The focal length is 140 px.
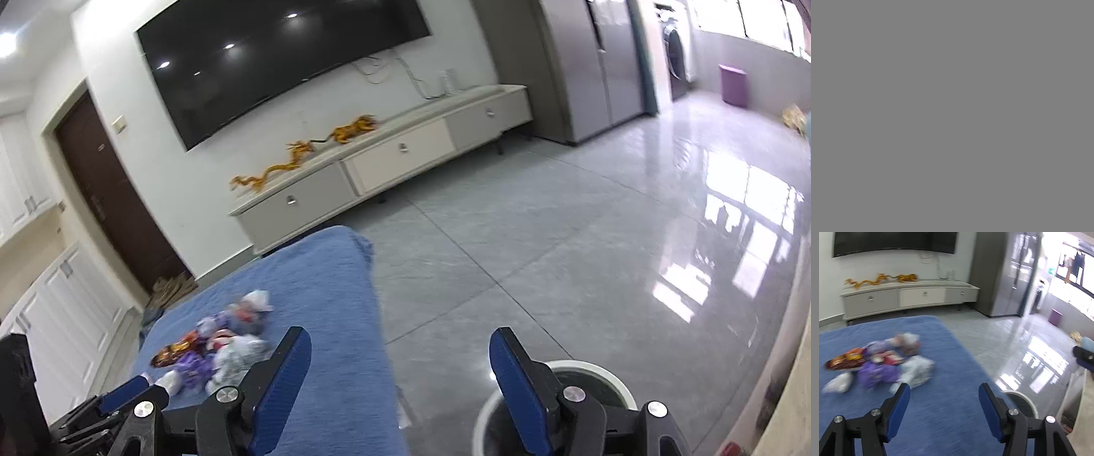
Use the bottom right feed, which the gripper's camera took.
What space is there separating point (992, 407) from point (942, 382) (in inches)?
8.55

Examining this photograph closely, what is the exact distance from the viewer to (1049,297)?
2.956 m

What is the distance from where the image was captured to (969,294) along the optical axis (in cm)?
190.5

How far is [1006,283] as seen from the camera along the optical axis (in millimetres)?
1755

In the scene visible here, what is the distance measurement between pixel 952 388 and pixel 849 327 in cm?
42.4

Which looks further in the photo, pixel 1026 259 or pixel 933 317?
pixel 1026 259

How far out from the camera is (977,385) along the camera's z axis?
303 mm

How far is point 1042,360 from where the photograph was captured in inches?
54.01

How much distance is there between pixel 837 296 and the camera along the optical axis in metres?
1.041

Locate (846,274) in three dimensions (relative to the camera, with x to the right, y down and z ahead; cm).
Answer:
(-119.2, -80.1, 98.9)

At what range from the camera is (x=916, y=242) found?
1237mm

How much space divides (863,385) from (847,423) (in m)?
0.196

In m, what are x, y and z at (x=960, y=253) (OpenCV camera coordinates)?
(0.084, -1.352, 1.728)

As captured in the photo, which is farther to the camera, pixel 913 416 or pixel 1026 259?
pixel 1026 259

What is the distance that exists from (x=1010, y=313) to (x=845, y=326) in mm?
2475

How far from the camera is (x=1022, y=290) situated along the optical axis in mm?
2117

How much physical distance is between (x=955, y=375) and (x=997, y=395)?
0.358 feet

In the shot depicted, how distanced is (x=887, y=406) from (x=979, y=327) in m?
1.647

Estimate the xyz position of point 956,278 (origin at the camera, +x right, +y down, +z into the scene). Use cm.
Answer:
(1.8, -102.9, 196.0)

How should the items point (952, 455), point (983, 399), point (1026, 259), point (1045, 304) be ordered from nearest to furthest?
point (983, 399)
point (952, 455)
point (1026, 259)
point (1045, 304)

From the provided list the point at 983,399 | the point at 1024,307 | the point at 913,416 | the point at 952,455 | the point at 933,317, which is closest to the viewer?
the point at 983,399

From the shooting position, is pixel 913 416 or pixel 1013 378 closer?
pixel 913 416

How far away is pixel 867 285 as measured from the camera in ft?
3.815
